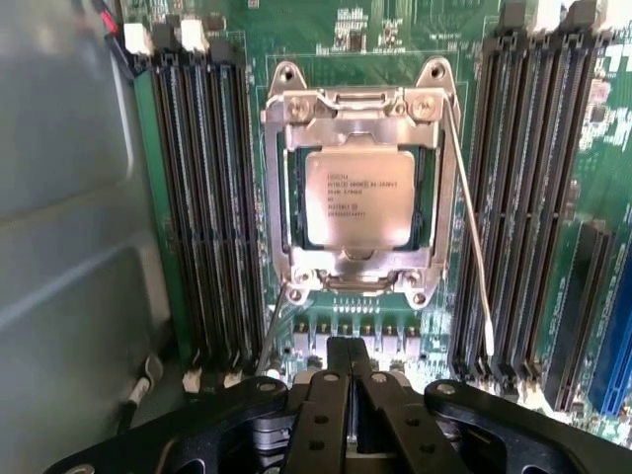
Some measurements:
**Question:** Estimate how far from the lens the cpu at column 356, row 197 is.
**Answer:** 15.6 centimetres

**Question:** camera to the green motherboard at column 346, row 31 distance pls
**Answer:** 14.3 centimetres

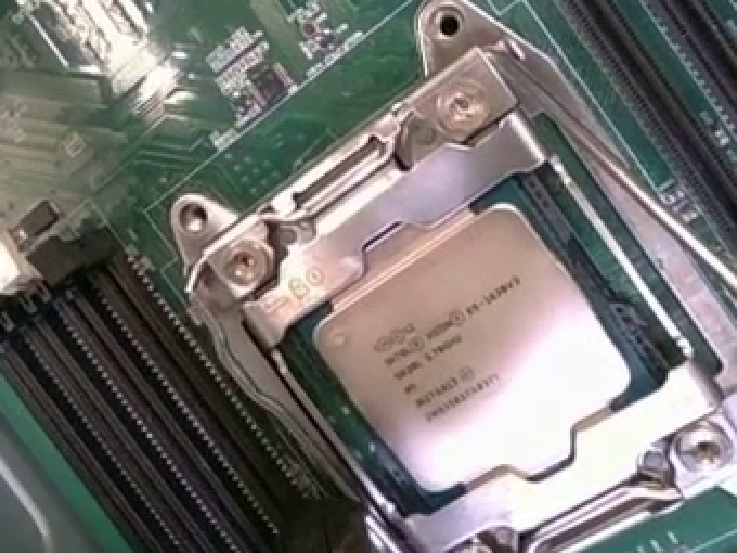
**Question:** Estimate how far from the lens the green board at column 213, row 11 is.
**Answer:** 15.1 centimetres

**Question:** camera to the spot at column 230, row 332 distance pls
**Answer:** 16.1 centimetres

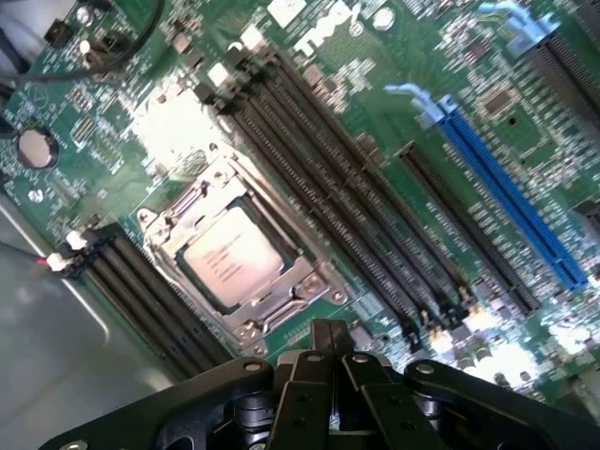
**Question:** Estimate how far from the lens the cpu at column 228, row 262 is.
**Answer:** 18.8 centimetres

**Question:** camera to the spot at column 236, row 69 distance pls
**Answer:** 15.7 centimetres

